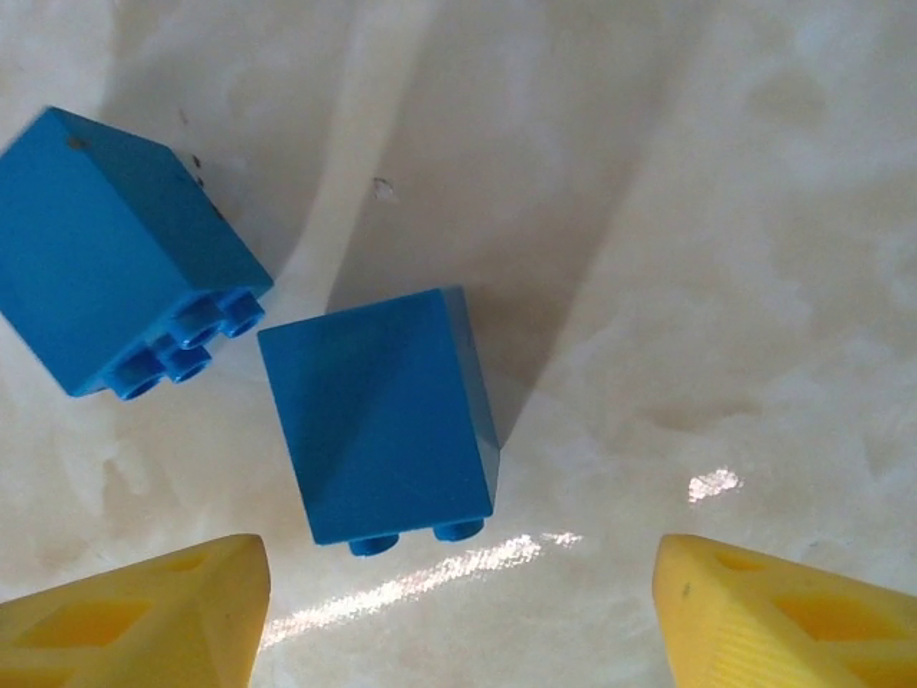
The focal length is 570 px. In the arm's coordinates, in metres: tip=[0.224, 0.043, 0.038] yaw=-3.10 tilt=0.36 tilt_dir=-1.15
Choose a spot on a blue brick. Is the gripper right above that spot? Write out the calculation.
Blue brick: pixel (389, 416)
Where the gripper would land: (470, 533)
Error right in the picture ~ -0.012 m
Error up in the picture ~ 0.025 m
Picture right, in the arm's axes = (cos(yaw), sin(yaw)) = (cos(-3.10), sin(-3.10)) = (-0.999, -0.042)
Picture up, in the arm's axes = (-sin(yaw), cos(yaw)) = (0.042, -0.999)
Move = error right * picture right + error up * picture up = -0.012 * (-0.999, -0.042) + 0.025 * (0.042, -0.999) = (0.013, -0.024) m
Goal = tip + move = (0.224, 0.043) + (0.013, -0.024) = (0.237, 0.019) m
Distance to move = sqrt(0.013**2 + (-0.024)**2) = 0.027 m
Lined up (within 0.02 m)? 0.027 >= 0.02, so no
